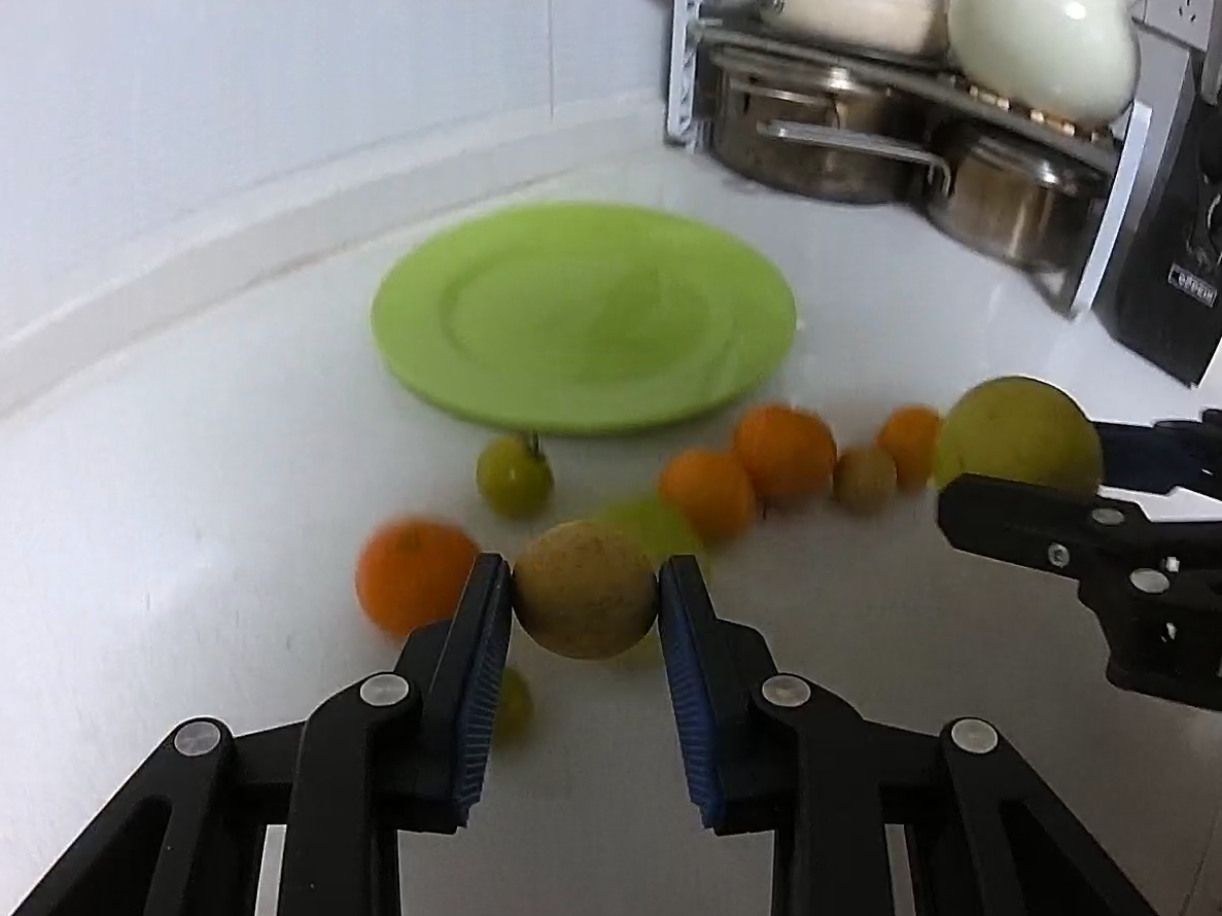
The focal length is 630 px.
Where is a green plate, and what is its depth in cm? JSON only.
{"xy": [536, 319], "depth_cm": 32.9}
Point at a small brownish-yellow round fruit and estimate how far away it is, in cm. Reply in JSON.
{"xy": [588, 588], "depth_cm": 11.3}
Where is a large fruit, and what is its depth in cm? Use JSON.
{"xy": [1022, 430], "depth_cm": 12.7}
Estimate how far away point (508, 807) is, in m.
0.153
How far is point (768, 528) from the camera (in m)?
0.230
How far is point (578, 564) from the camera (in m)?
0.115
